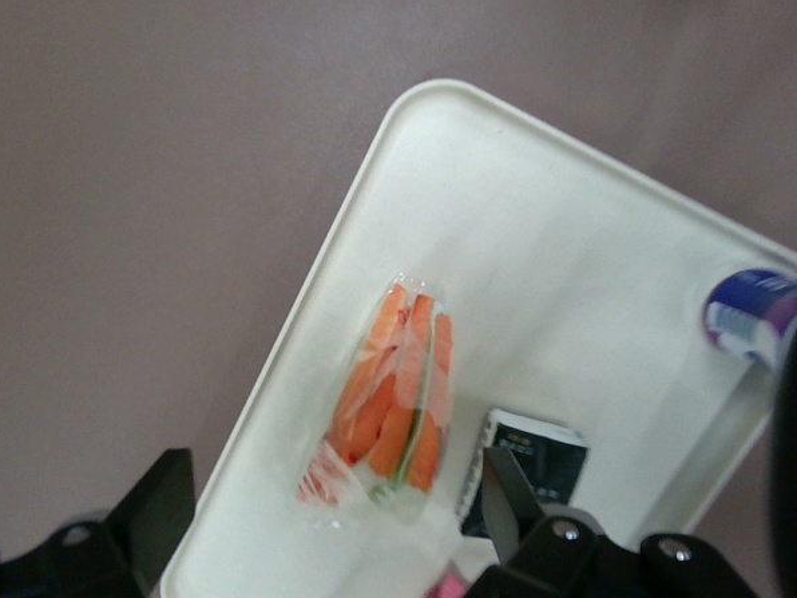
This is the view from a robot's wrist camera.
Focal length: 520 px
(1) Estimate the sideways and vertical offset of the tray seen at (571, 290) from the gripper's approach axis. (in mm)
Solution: Go 120 mm right and 28 mm up.
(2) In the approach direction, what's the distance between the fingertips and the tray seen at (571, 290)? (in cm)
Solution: 14.0 cm.
